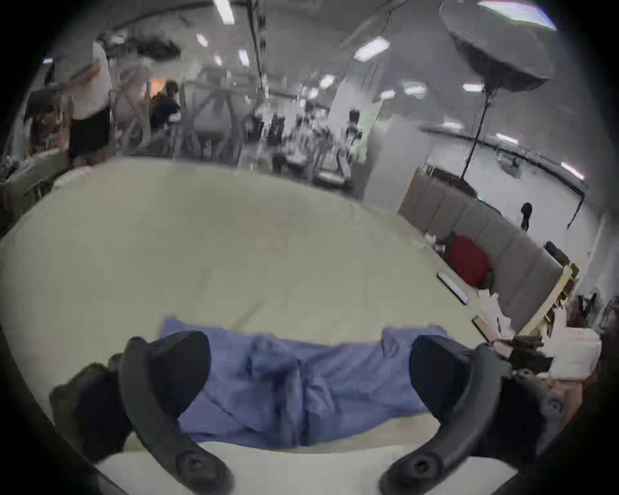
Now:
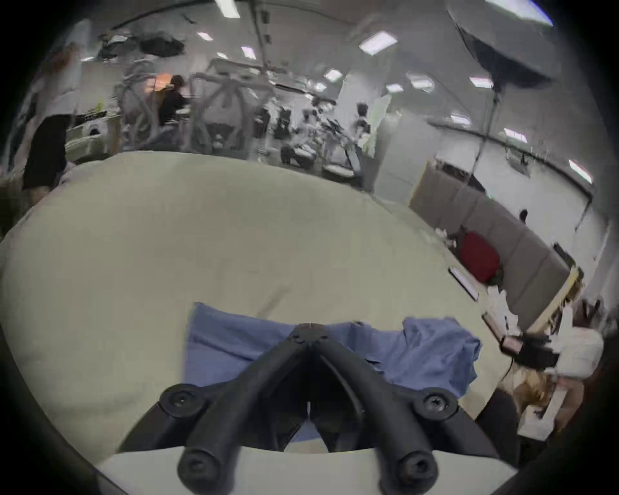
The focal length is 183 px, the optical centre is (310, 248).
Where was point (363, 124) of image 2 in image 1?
[355, 131]
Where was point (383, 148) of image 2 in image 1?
[374, 154]
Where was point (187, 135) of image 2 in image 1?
[178, 142]
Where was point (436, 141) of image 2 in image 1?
[426, 146]
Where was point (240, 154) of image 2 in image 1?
[230, 162]
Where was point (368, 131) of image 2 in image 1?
[359, 137]
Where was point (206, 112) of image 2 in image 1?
[196, 119]
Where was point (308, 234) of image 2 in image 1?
[291, 243]
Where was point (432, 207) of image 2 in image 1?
[422, 212]
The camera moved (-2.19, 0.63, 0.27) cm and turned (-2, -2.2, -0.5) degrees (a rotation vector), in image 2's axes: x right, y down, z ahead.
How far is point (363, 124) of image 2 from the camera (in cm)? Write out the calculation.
Match in image 1: (355, 131)
Lens distortion: too large to triangulate
Depth by eye ≈ 236.1 cm
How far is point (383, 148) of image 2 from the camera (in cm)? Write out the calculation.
Match in image 1: (374, 154)
Lens distortion: too large to triangulate
Depth by eye ≈ 282.3 cm
